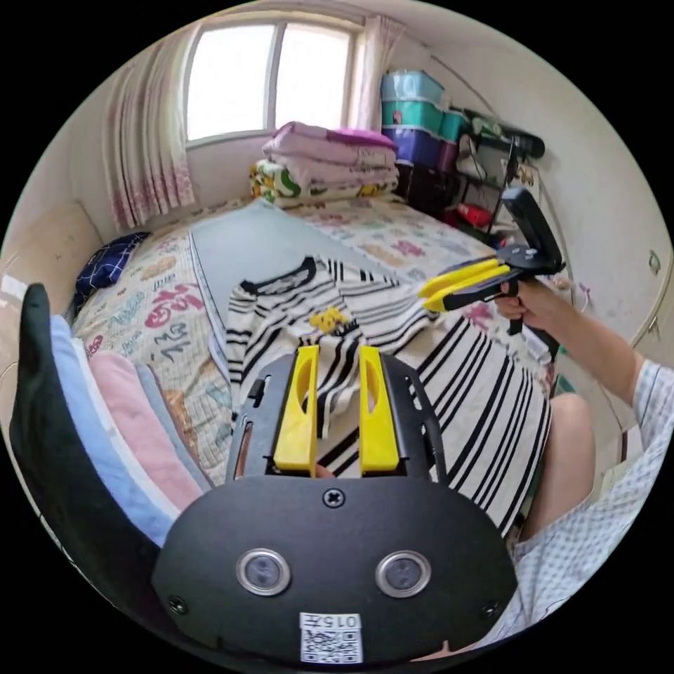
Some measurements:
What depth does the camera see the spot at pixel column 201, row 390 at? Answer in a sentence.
From the lens, the spot at pixel column 201, row 390 is about 312mm away.
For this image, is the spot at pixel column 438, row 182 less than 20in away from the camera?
no
